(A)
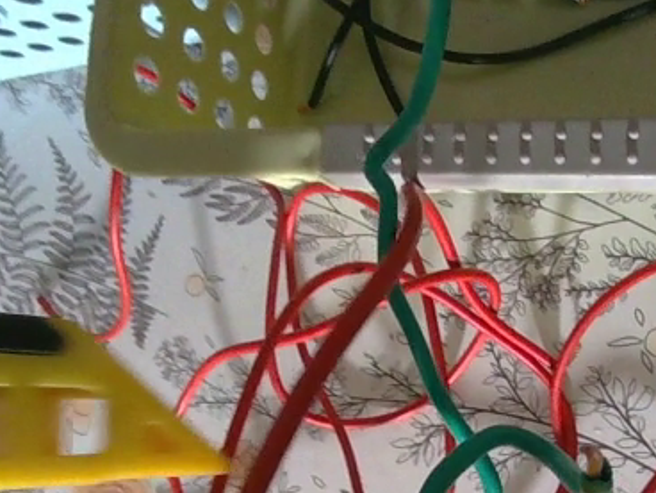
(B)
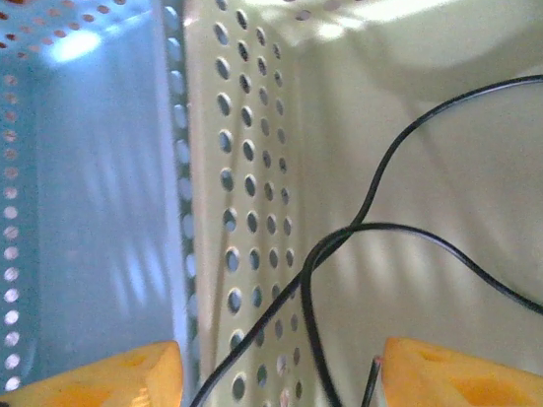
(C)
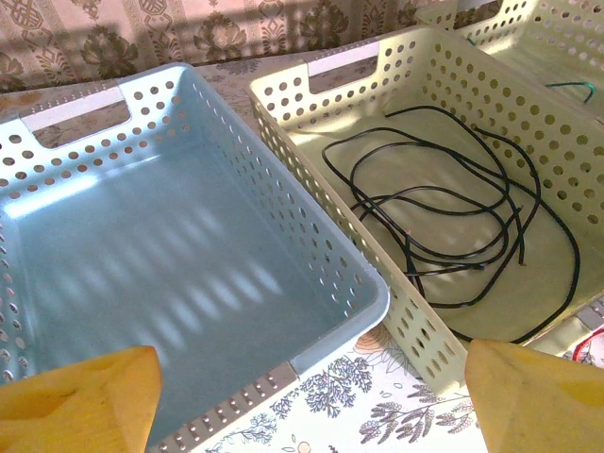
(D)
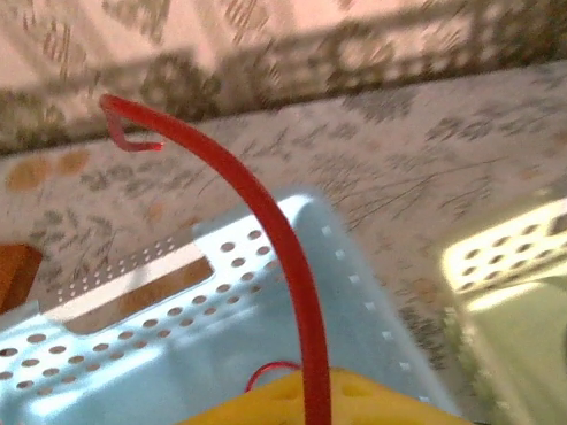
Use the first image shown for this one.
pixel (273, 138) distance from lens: 0.151 m
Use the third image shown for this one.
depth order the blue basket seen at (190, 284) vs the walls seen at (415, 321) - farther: The blue basket
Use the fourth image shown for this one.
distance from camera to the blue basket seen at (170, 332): 0.262 m
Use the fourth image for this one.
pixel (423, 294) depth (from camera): 0.261 m
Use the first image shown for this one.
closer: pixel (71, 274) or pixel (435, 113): Pixel (435, 113)
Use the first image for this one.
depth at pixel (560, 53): 0.207 m
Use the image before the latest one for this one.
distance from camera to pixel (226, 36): 0.481 m
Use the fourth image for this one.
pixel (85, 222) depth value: 0.351 m
